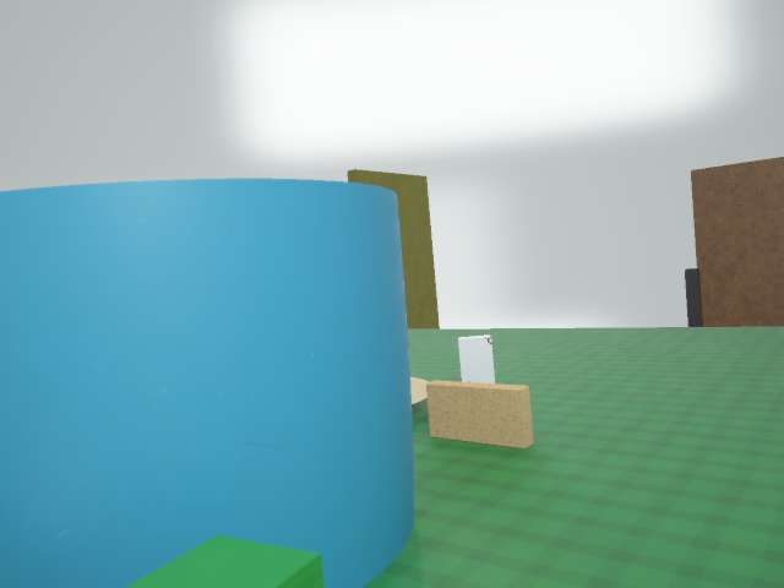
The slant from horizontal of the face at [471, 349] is 90 deg.
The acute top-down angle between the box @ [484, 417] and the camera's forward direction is 51 deg.
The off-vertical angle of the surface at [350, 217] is 0 deg.
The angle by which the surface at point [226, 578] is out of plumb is 90 deg.
